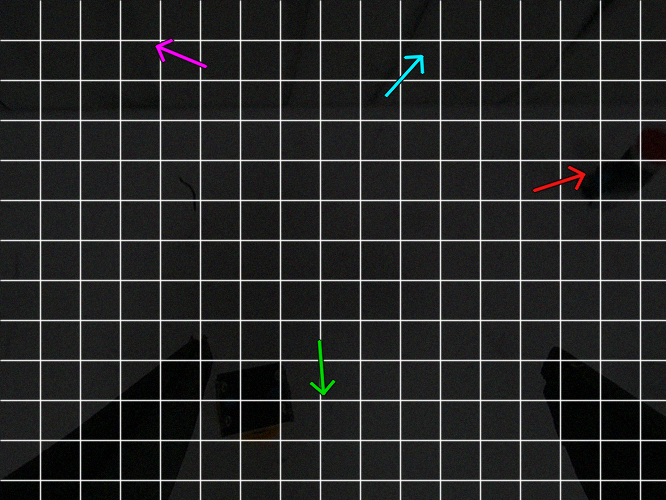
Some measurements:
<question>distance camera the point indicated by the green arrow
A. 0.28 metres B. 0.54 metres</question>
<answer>A</answer>
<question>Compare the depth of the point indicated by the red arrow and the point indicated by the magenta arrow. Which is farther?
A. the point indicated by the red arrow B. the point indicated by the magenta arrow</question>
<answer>A</answer>
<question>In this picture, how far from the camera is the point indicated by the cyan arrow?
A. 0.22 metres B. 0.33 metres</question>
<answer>B</answer>
